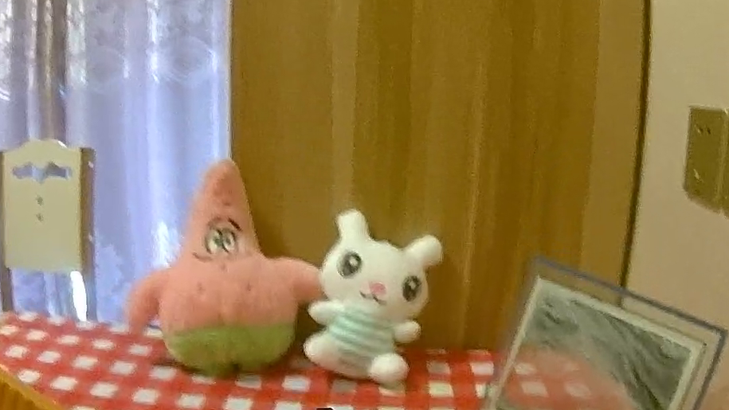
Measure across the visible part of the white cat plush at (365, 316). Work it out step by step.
Physical size ≈ 15.6 cm
Edge pixels: (347, 375), (388, 243)
Apparent size = √((388 - 347)² + (375 - 243)²) = 138 px
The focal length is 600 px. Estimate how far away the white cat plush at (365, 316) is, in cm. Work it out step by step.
Depth = focal length · physical size / apparent size = 600 · 15.6 / 138 = 67.8 cm
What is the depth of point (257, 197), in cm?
73.0
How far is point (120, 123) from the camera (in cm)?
160.0
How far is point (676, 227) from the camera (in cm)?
55.2
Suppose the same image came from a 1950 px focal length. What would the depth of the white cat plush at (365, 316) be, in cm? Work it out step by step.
Depth = focal length · physical size / apparent size = 1950 · 15.6 / 138 = 220.4 cm
